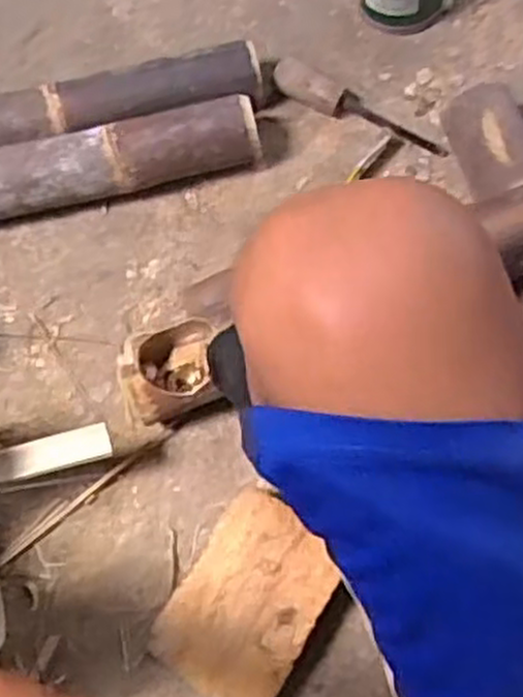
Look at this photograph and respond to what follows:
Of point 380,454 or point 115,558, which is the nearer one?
point 380,454

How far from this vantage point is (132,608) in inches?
29.05

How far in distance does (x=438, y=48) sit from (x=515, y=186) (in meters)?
0.254

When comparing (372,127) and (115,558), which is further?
(372,127)

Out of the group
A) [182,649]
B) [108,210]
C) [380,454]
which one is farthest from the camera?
[108,210]

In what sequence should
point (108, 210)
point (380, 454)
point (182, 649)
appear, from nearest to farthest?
1. point (380, 454)
2. point (182, 649)
3. point (108, 210)

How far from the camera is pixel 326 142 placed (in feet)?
2.911

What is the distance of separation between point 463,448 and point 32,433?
0.577 m

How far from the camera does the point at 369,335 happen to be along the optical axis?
0.299 meters

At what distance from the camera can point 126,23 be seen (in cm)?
97.6

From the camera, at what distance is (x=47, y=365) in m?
0.817

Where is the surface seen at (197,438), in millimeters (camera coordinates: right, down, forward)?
(-61, 84, 788)

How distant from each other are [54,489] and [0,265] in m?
0.251

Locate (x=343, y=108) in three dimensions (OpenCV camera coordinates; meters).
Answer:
(0.092, -0.271, 0.892)

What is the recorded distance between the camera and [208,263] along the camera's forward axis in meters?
0.843

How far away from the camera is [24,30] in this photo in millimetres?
958

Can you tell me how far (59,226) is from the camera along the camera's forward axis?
86.4cm

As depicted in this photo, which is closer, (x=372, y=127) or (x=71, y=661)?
(x=71, y=661)

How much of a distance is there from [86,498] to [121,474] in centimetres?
3.9

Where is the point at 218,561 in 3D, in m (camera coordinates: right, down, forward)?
(-0.037, 0.179, 0.708)

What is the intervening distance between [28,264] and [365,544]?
616mm

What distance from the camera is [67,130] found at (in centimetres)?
84.9

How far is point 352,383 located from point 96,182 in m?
0.593
